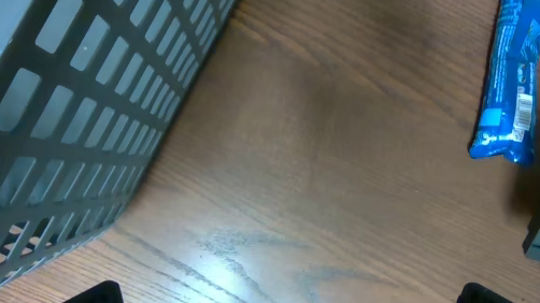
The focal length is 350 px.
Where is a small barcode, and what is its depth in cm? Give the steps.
Position in the image: (525, 99)
Endpoints: (521, 129), (526, 94)
Span in the image = √((526 − 521)² + (129 − 94)²) = 35 px
True span ≈ 3.6 cm
Distance from the camera = focal length × true span ÷ span in the image = 350 × 3.6 ÷ 35 = 36.0 cm
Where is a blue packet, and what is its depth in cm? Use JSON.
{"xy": [529, 1], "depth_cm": 35.5}
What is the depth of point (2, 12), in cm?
11.0
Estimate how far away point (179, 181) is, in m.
0.374
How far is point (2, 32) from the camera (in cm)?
11.0
